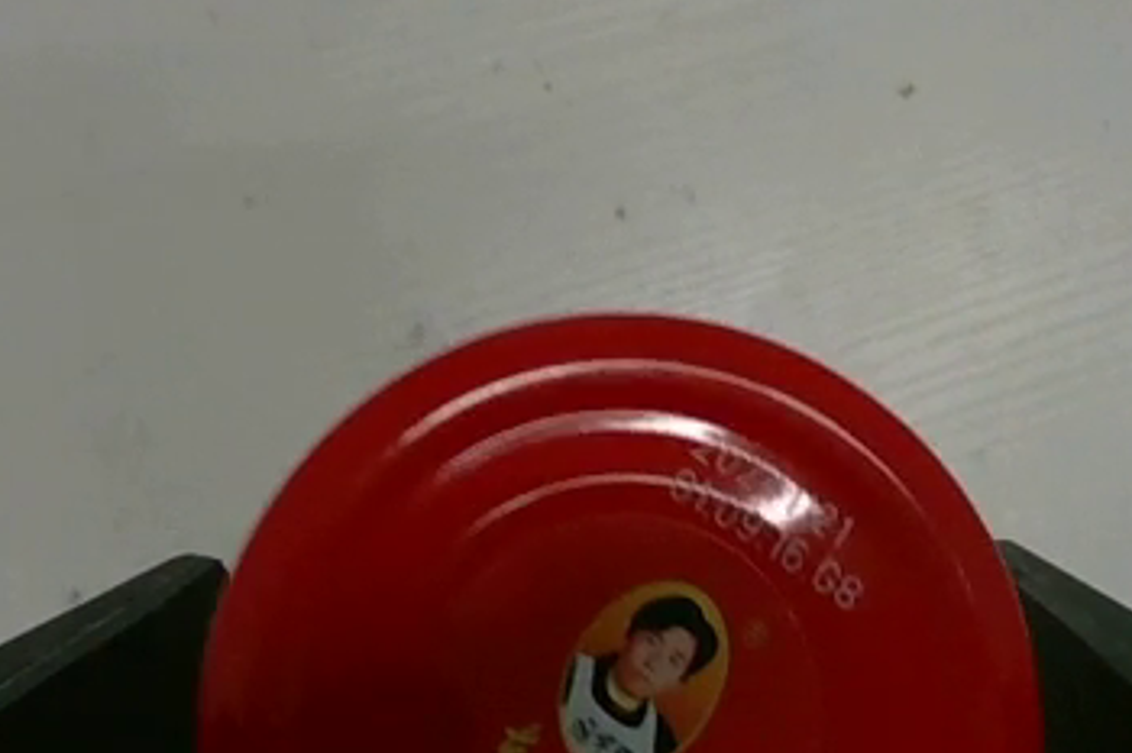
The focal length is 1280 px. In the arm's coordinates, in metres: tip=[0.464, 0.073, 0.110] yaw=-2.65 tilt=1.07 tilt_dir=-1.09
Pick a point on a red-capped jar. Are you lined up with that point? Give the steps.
Red-capped jar: at (625, 728)
Going straight down, the gripper lands at: (593, 579)
Offset right in the picture ≈ 0.004 m
Offset up in the picture ≈ -0.014 m
Picture right, in the arm's axes = (cos(yaw), sin(yaw)) = (cos(-2.65), sin(-2.65)) = (-0.882, -0.472)
Picture up, in the arm's axes = (-sin(yaw), cos(yaw)) = (0.472, -0.882)
Move = offset right * picture right + offset up * picture up = 0.004 * (-0.882, -0.472) + (-0.014) * (0.472, -0.882) = (-0.010, 0.010) m
New position = tip + move = (0.464, 0.073) + (-0.010, 0.010) = (0.454, 0.083) m
Distance to move = sqrt((-0.010)^2 + 0.010^2) = 0.014 m
Lined up (within 0.02 m)? 0.014 < 0.02, so yes
